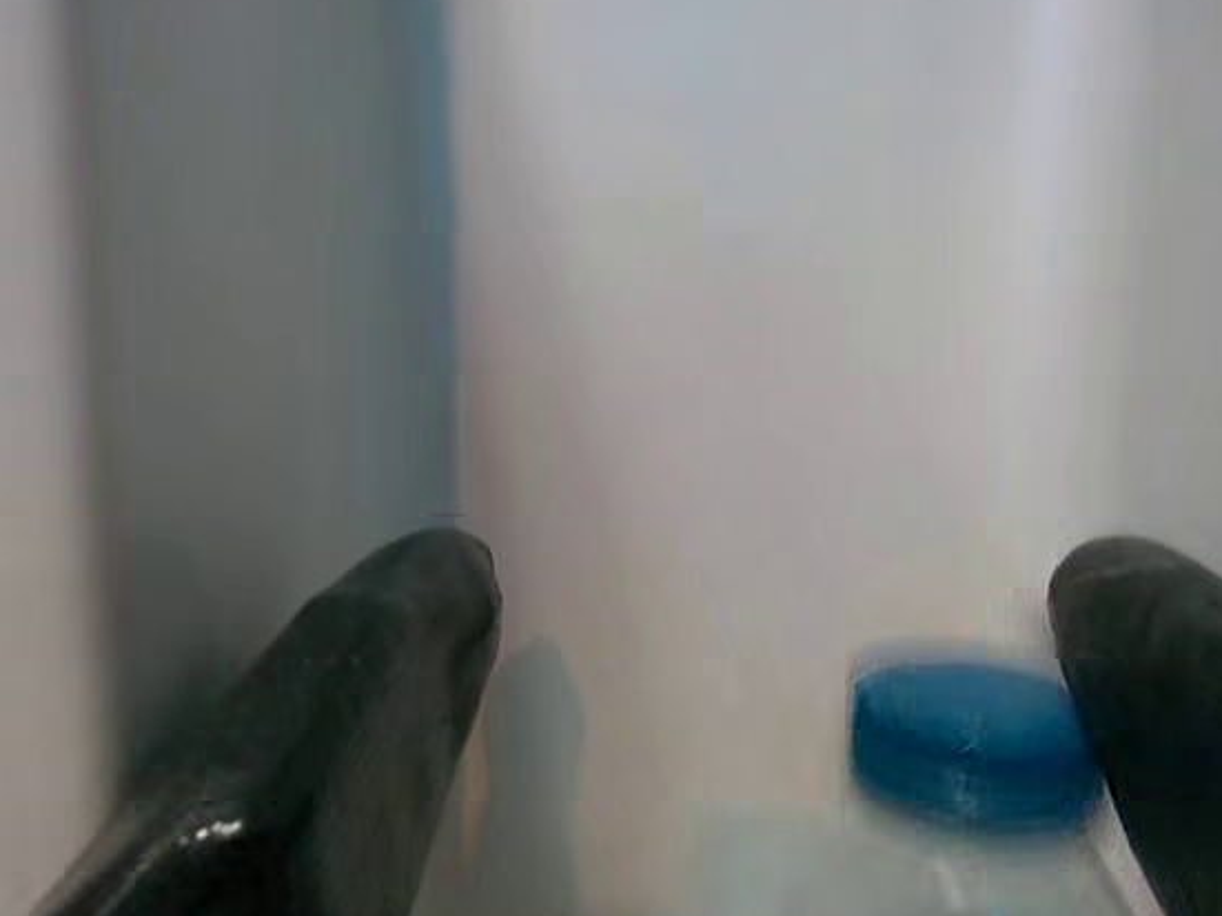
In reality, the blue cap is 2.4 cm wide.
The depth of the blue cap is 8.9 cm.
